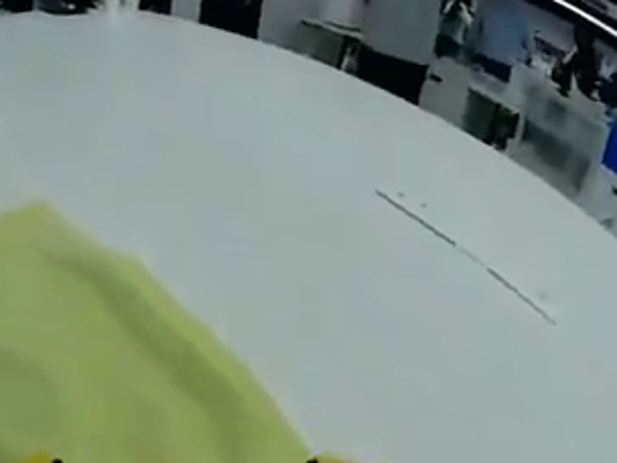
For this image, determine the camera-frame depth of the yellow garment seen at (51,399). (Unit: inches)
Around 7.7 inches.
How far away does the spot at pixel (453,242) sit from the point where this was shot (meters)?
That's 0.517 meters.
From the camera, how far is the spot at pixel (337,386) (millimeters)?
Around 285 millimeters.
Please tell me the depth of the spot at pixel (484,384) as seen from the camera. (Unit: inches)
13.0 inches from the camera.
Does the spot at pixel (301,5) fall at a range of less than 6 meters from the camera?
Yes.
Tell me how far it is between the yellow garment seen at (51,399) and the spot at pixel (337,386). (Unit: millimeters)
The distance is about 187 millimeters.
